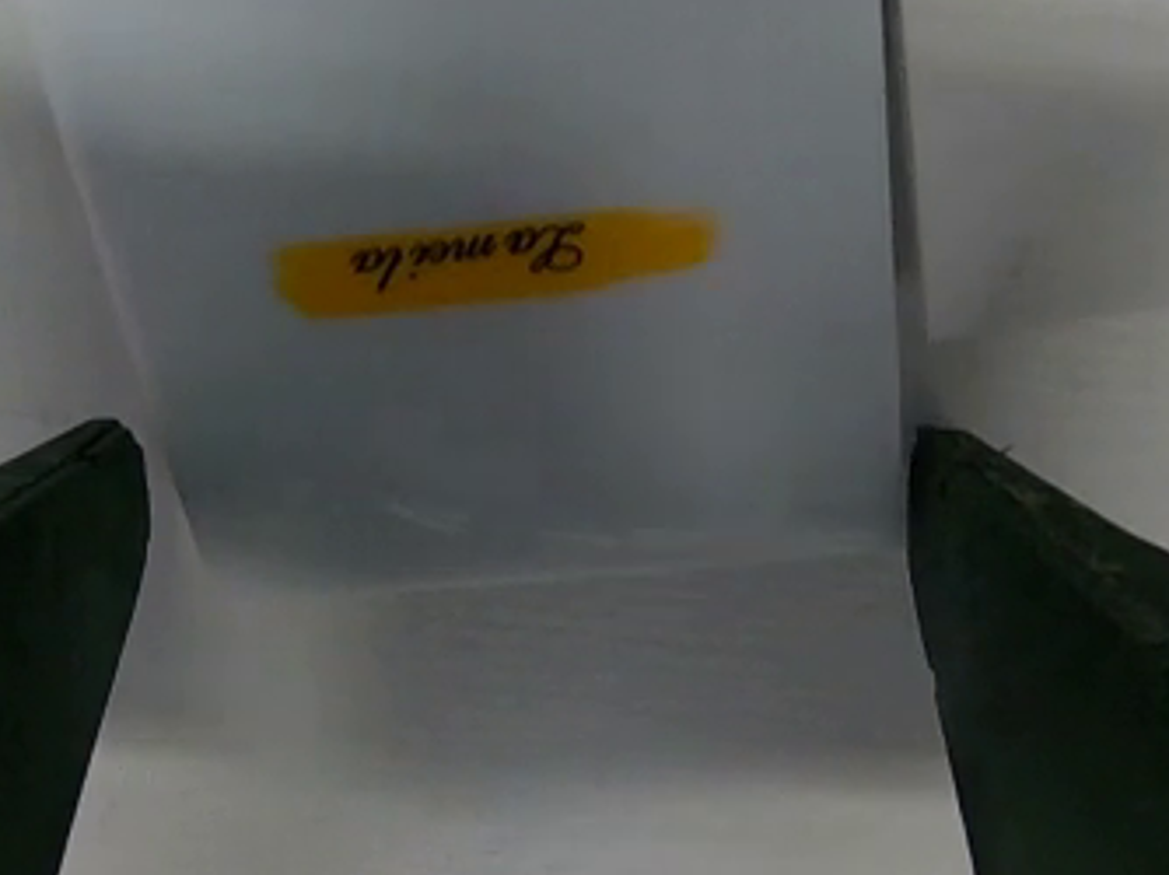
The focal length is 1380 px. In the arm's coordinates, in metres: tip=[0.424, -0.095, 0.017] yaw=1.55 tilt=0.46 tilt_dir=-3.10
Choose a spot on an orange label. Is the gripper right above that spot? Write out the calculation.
Orange label: at (575, 253)
Where the gripper would land: (519, 458)
Gap right in the picture ≈ 0.005 m
Gap up in the picture ≈ 0.026 m
Picture right, in the arm's axes = (cos(yaw), sin(yaw)) = (cos(1.55), sin(1.55)) = (0.021, 1.000)
Picture up, in the arm's axes = (-sin(yaw), cos(yaw)) = (-1.000, 0.021)
Move = gap right × picture right + gap up × picture up = 0.005 × (0.021, 1.000) + 0.026 × (-1.000, 0.021) = (-0.026, 0.006) m
Target = tip + move = (0.424, -0.095) + (-0.026, 0.006) = (0.398, -0.089) m
Distance to move = √((-0.026)² + 0.006²) = 0.027 m
Lined up (within 0.02 m)? 0.027 ≥ 0.02, so no
